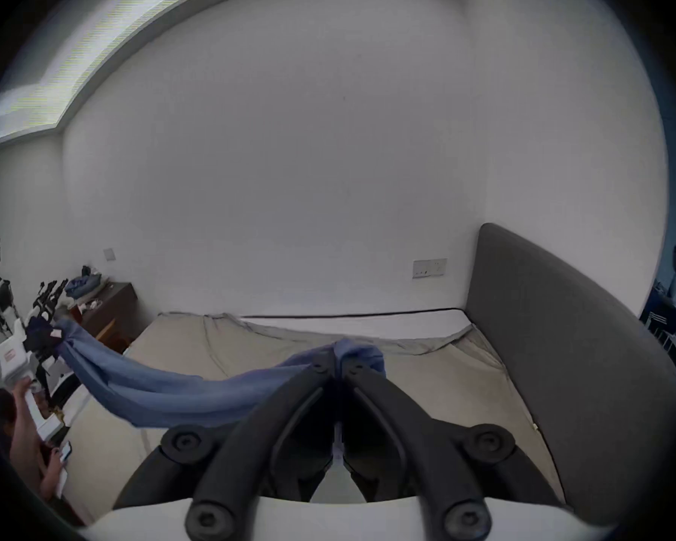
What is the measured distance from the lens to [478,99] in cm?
57.3

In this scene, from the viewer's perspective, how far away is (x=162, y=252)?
38.67 inches

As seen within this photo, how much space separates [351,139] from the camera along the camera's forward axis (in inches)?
28.47

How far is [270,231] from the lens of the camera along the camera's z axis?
0.907 meters

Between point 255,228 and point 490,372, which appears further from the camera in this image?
point 255,228

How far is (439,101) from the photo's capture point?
2.007ft

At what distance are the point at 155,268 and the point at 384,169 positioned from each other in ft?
4.609

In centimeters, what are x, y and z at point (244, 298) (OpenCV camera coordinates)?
(-50.4, 15.4, 108.3)

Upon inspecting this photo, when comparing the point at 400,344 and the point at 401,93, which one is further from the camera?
the point at 400,344

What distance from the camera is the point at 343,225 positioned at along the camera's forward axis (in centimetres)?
88.2

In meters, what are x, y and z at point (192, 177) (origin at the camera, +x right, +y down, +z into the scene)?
(-0.681, -0.434, 0.795)

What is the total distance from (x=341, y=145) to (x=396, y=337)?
846 millimetres

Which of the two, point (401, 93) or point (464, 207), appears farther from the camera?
point (464, 207)

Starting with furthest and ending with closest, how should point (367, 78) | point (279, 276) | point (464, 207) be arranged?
point (279, 276), point (464, 207), point (367, 78)

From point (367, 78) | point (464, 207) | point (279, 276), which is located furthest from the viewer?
point (279, 276)

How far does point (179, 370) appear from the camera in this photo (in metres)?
0.743

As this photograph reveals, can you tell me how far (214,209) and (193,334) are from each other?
0.683 metres

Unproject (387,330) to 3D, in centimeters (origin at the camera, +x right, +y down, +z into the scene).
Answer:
(23.1, 28.5, 97.1)

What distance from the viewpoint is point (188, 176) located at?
79.3 centimetres

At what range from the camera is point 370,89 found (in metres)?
0.621

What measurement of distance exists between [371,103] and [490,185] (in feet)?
2.018

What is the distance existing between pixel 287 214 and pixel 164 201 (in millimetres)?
708

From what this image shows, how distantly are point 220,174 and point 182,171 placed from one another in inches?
9.45
